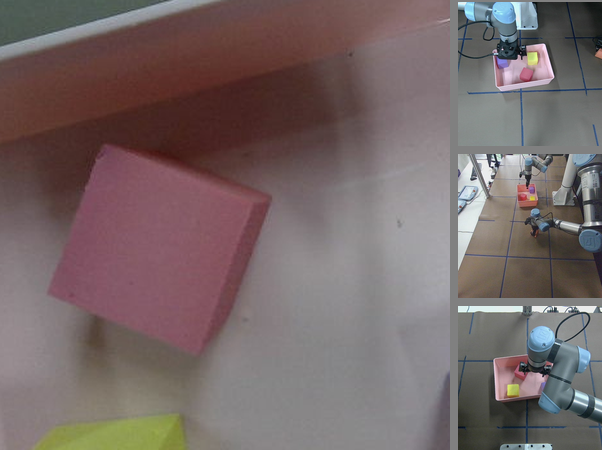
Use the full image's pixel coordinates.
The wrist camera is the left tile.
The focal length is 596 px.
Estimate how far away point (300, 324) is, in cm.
28.2
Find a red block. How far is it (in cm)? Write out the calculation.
Pixel: (154, 245)
Edges: (130, 327), (187, 168)
Size in pixels = √((187 − 130)² + (327 − 168)²) = 169 px
Actual size ≈ 6.4 cm
Distance = focal length × actual size / size in pixels = 596 × 6.4 / 169 = 22.6 cm
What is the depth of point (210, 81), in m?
0.28
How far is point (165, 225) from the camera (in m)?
0.23
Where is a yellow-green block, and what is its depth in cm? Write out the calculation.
Pixel: (102, 446)
Edges: (39, 442), (184, 442)
Size in pixels = 184 − 39 = 145 px
Actual size ≈ 6.6 cm
Distance = focal length × actual size / size in pixels = 596 × 6.6 / 145 = 27.1 cm
